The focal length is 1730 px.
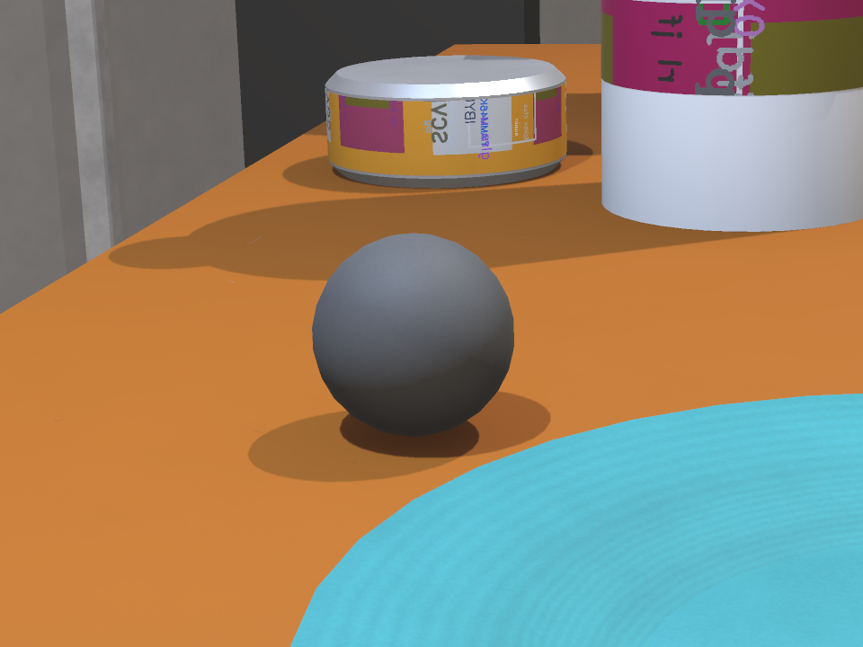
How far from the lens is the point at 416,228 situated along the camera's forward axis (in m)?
0.524

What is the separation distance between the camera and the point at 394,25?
2.172 m

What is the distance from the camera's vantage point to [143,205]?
10.114 feet

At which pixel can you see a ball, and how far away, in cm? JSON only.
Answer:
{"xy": [413, 334], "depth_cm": 32.1}

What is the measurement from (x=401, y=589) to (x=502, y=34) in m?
1.946

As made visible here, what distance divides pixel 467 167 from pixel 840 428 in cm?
29.0

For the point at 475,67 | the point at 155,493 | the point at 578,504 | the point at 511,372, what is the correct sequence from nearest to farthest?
the point at 578,504 < the point at 155,493 < the point at 511,372 < the point at 475,67

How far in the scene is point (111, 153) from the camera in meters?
2.827

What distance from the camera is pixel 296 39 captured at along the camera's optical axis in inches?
86.77

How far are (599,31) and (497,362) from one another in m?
3.807

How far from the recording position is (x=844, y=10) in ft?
1.625

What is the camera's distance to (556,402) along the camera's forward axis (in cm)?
36.1

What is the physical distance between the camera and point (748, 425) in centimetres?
30.4

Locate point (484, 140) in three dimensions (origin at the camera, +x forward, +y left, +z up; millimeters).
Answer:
(577, -18, 61)

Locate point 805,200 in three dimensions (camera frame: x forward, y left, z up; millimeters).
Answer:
(506, -110, 36)

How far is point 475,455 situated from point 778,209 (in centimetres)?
20.6

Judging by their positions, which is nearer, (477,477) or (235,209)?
(477,477)

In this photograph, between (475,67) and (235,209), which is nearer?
(235,209)
